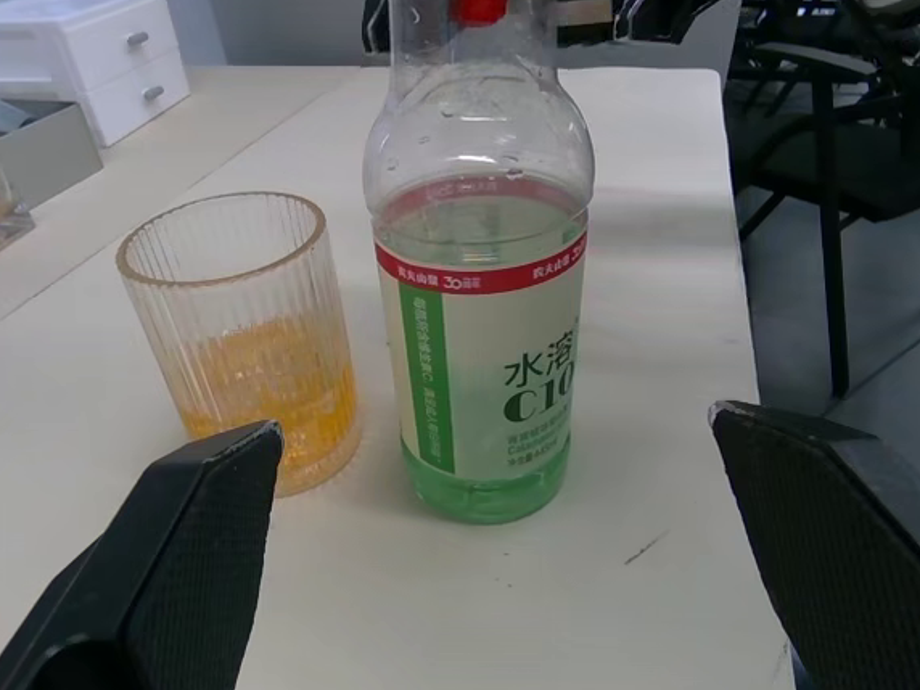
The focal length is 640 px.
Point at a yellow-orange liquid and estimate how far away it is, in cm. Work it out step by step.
Position in the image: (283, 391)
Edge pixels: (187, 427), (354, 392)
Span in the image = sqrt((354 - 187)^2 + (427 - 392)^2) = 171 px
Actual span ≈ 6.3 cm
Distance from the camera = focal length * actual span / span in the image = 640 * 6.3 / 171 = 23.6 cm
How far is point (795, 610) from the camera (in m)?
0.079
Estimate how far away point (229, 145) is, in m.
0.557
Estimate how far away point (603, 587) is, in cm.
19.9
